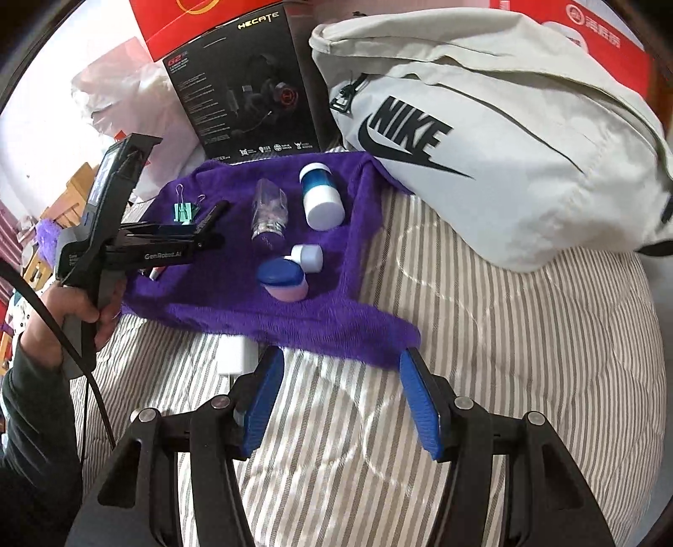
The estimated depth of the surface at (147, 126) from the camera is 25.5 centimeters.
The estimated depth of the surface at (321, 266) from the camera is 21.8 centimeters.
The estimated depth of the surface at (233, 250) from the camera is 25.4 centimeters.
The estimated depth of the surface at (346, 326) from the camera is 15.1 centimeters.
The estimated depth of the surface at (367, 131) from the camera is 23.2 centimeters.
